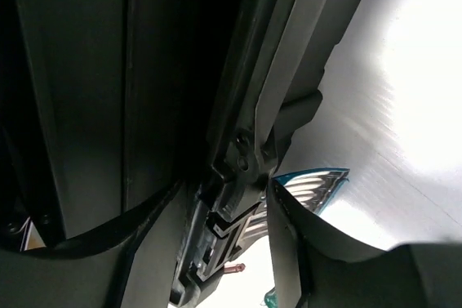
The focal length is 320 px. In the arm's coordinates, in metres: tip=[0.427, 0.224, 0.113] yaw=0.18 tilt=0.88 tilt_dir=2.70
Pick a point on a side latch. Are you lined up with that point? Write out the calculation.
Side latch: pixel (231, 223)
Where the gripper would land, going straight down: (225, 185)
Gap right in the picture ≈ 0.010 m
Gap up in the picture ≈ -0.014 m
Picture right, in the arm's axes = (cos(yaw), sin(yaw)) = (cos(0.18), sin(0.18)) = (0.984, 0.179)
Picture up, in the arm's axes = (-sin(yaw), cos(yaw)) = (-0.179, 0.984)
Move = gap right * picture right + gap up * picture up = 0.010 * (0.984, 0.179) + (-0.014) * (-0.179, 0.984) = (0.012, -0.012) m
Target = tip + move = (0.427, 0.224) + (0.012, -0.012) = (0.439, 0.212) m
Length of the move = sqrt(0.012^2 + (-0.012)^2) = 0.017 m
Lined up (within 0.02 m)? 0.017 < 0.02, so yes
